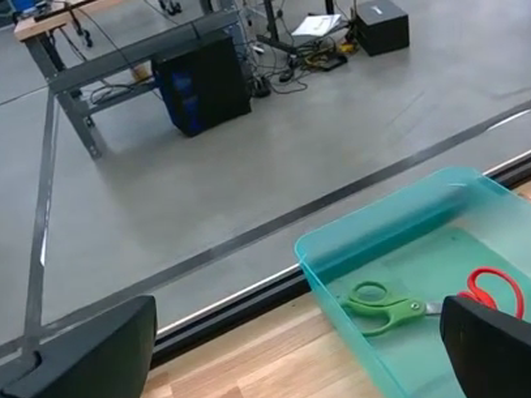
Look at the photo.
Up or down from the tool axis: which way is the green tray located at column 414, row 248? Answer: Down.
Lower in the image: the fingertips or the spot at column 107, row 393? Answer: The spot at column 107, row 393.
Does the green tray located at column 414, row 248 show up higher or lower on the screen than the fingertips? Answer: Higher.
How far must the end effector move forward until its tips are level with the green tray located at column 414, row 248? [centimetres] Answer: Roughly 29.5 cm.
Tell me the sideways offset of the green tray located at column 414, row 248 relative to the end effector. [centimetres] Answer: 14.0 cm to the right.
